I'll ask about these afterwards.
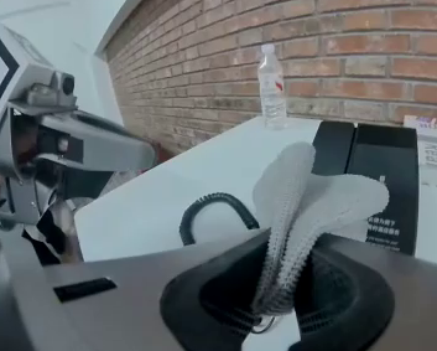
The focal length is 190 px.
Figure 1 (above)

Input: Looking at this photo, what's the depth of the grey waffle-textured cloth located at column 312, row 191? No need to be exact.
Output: 97 millimeters.
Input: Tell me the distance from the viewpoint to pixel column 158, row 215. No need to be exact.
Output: 309 millimeters.
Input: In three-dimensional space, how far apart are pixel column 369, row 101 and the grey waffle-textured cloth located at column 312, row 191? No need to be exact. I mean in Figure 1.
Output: 452 millimeters.
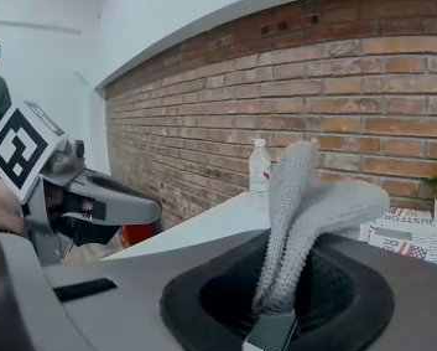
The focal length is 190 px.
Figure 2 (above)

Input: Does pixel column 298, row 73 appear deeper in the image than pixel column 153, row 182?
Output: No.
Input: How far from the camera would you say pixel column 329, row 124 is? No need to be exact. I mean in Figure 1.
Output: 197 millimeters.
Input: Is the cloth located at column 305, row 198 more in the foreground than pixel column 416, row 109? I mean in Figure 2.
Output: Yes.
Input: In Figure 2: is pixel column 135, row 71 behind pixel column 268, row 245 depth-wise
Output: Yes.
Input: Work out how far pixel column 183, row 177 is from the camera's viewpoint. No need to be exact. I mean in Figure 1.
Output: 386 millimeters.
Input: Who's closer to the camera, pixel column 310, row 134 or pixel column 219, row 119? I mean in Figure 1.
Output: Pixel column 310, row 134.
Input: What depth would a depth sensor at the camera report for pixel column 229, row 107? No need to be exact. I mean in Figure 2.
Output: 748 millimeters.
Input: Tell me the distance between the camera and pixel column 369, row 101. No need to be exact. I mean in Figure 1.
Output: 345 millimeters.
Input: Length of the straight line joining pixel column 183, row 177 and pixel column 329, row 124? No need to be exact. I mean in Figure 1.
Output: 285 millimeters.
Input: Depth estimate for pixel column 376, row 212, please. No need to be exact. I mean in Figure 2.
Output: 84 millimeters.
